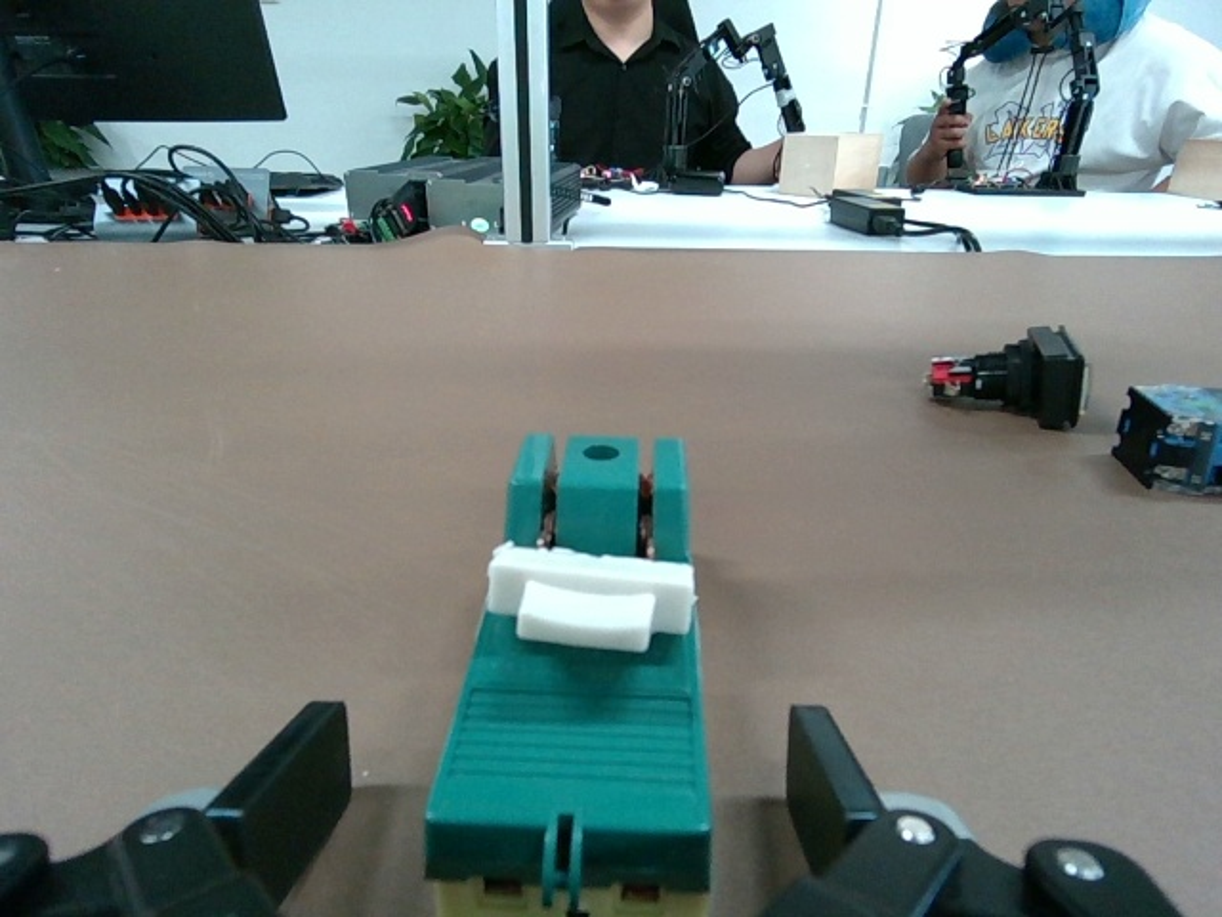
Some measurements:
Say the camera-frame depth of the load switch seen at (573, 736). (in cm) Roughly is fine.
12cm.
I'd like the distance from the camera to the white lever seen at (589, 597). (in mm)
136mm.
